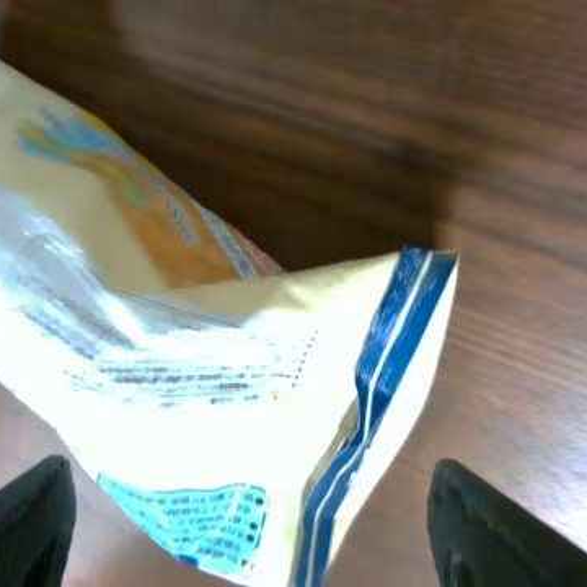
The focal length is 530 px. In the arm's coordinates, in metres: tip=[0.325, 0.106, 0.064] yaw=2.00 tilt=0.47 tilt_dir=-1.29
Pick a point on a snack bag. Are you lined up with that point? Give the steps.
Snack bag: at (211, 344)
Spot straight below the gripper: (363, 328)
Error right in the image ≈ -0.022 m
Error up in the image ≈ 0.012 m (measured in the arm's xy plane; from this camera angle, the point appears below the landing spot)
Image right, in the arm's axes = (cos(yaw), sin(yaw)) = (cos(2.00), sin(2.00)) = (-0.416, 0.909)
Image up, in the arm's axes = (-sin(yaw), cos(yaw)) = (-0.909, -0.416)
Move = error right × image right + error up × image up = -0.022 × (-0.416, 0.909) + 0.012 × (-0.909, -0.416) = (-0.002, -0.025) m
Goal = tip + move = (0.325, 0.106) + (-0.002, -0.025) = (0.323, 0.081) m
Length of the move = √((-0.002)² + (-0.025)²) = 0.025 m
Lined up (within 0.02 m)? 0.025 ≥ 0.02, so no
